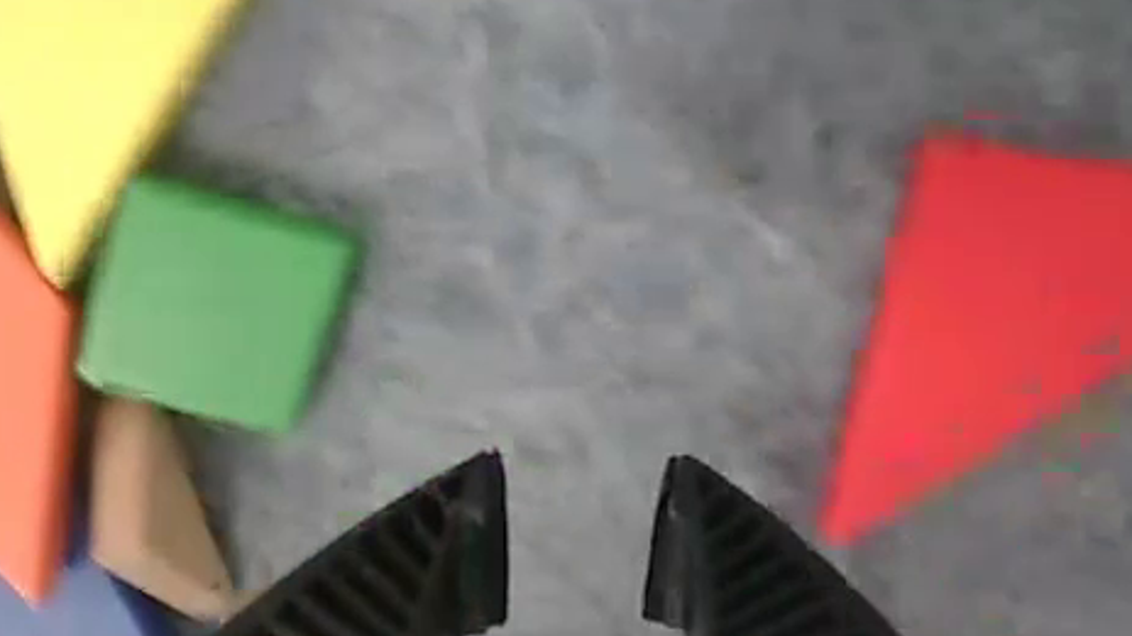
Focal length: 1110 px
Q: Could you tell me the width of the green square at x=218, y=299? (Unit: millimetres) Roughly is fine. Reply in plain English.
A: The green square at x=218, y=299 has a width of 38 mm.
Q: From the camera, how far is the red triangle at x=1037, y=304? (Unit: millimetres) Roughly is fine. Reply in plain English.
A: Looking through the camera, the red triangle at x=1037, y=304 is about 175 mm away.
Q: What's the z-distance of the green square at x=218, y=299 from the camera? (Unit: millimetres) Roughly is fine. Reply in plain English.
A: Seen from the camera, the green square at x=218, y=299 lies at a depth of 172 mm.
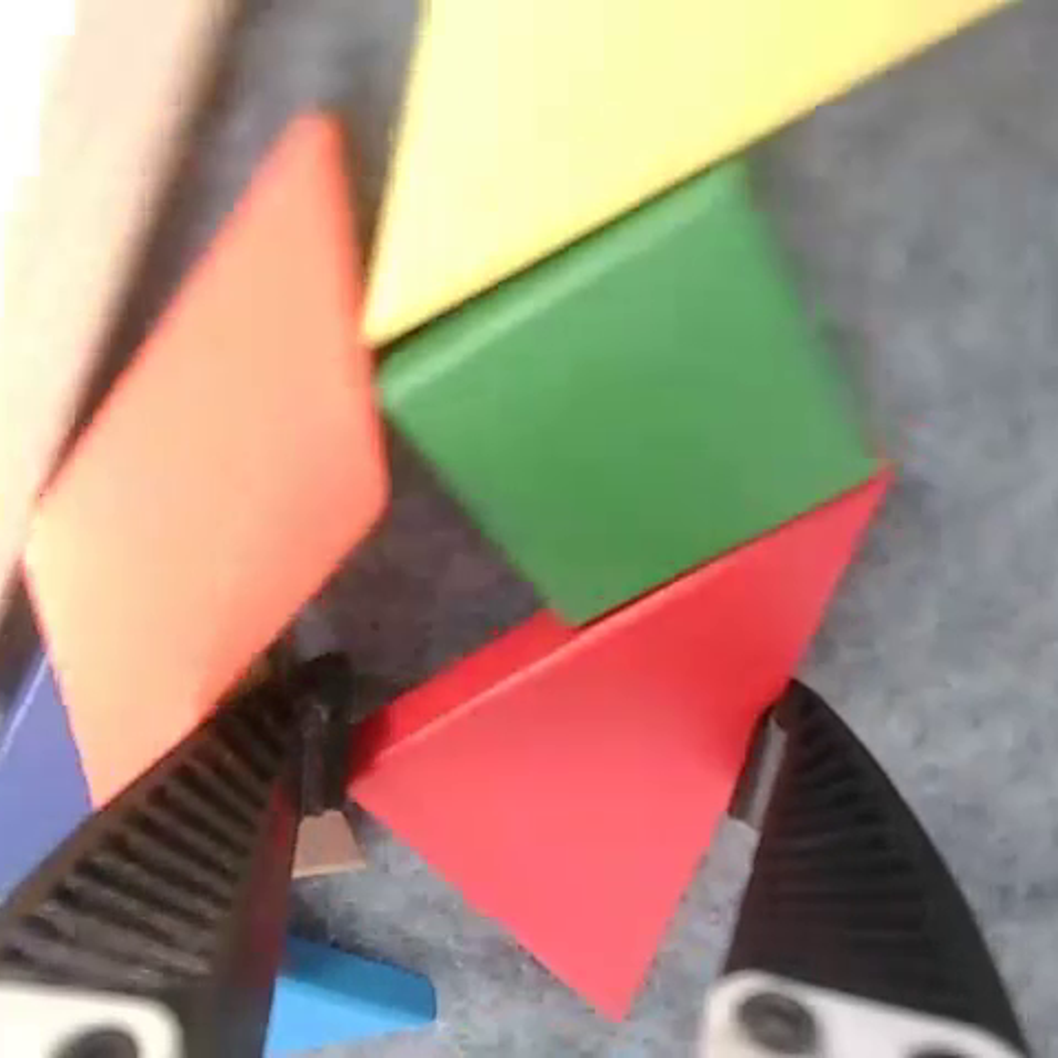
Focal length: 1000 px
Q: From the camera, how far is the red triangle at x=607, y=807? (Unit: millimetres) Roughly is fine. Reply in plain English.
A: Looking through the camera, the red triangle at x=607, y=807 is about 117 mm away.
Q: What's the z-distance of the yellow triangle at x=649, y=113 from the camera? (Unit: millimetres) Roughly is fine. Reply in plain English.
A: Seen from the camera, the yellow triangle at x=649, y=113 lies at a depth of 74 mm.
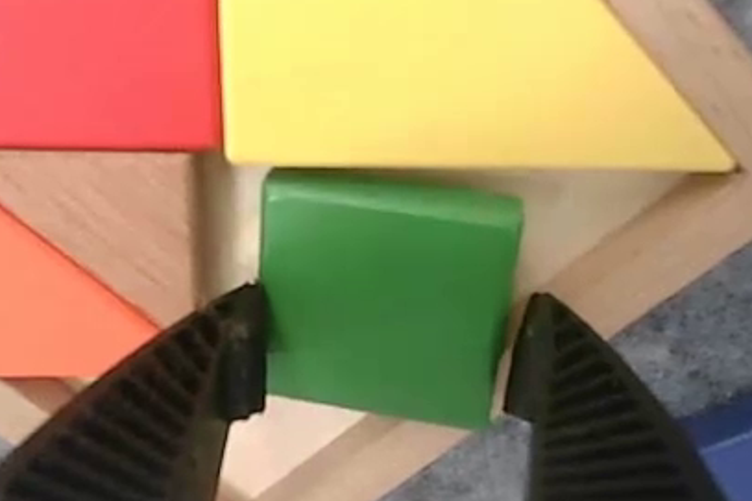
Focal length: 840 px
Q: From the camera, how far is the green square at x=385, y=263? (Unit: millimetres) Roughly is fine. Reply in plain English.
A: Looking through the camera, the green square at x=385, y=263 is about 118 mm away.
